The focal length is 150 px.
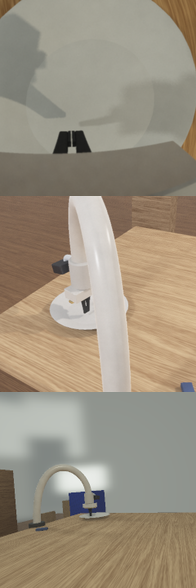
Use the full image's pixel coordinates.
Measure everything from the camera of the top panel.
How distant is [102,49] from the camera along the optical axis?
11.3cm

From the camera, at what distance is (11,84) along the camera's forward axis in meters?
0.098

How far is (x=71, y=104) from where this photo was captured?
0.117m

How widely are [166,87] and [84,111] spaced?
78 millimetres

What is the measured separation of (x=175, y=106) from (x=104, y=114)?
0.070 m

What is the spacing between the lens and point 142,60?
121 millimetres

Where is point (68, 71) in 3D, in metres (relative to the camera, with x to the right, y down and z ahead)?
(-0.022, -0.020, 0.111)

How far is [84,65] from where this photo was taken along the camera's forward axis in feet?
0.369

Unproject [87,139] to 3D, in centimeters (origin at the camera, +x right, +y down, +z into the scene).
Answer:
(-0.8, 3.6, 12.8)

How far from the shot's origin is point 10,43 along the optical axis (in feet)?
0.282

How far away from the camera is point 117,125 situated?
131 millimetres

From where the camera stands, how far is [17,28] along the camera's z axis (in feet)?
0.275

